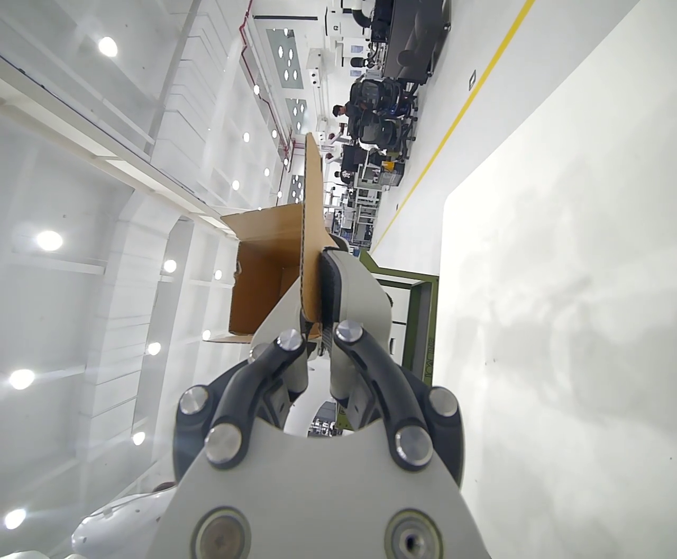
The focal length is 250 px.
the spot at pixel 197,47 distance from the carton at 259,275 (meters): 5.91
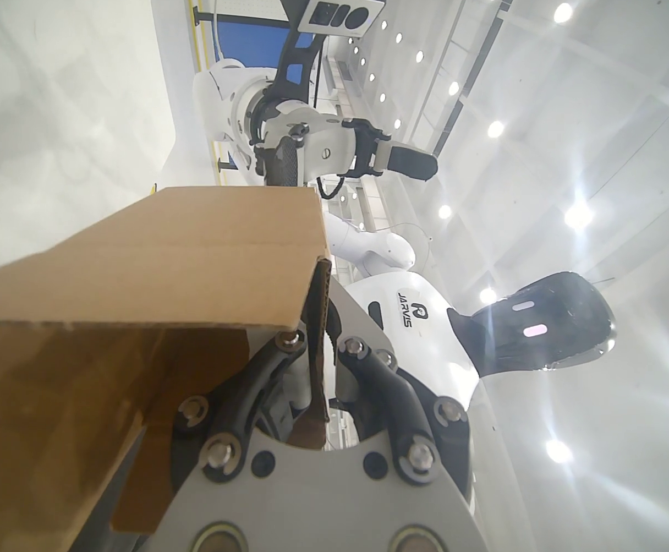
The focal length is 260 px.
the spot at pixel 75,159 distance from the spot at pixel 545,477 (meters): 5.23
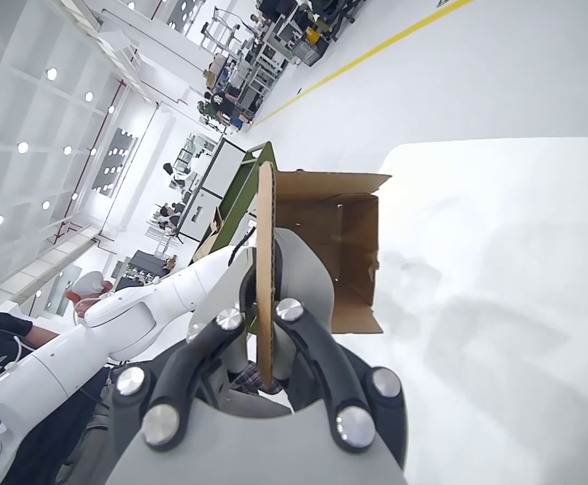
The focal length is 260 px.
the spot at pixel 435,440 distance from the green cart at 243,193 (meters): 0.83
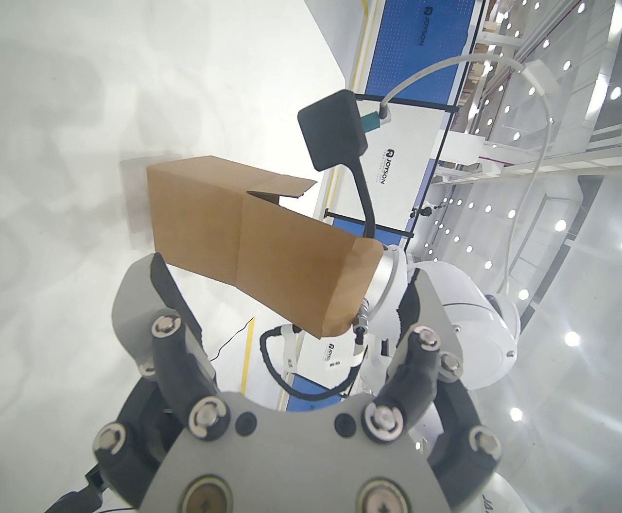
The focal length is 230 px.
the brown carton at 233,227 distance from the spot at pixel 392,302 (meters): 0.13
